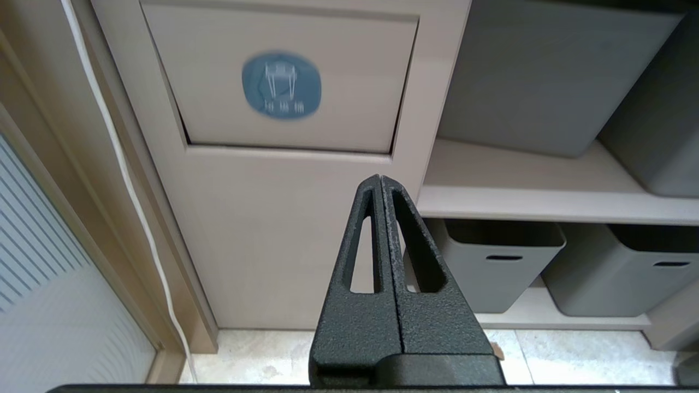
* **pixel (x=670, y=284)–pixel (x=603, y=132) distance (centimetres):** 38.8
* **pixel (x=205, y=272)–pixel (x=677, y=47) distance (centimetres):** 101.9
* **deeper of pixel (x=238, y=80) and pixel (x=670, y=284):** pixel (x=670, y=284)
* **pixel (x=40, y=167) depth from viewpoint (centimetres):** 42.4
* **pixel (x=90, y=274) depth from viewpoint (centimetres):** 53.8
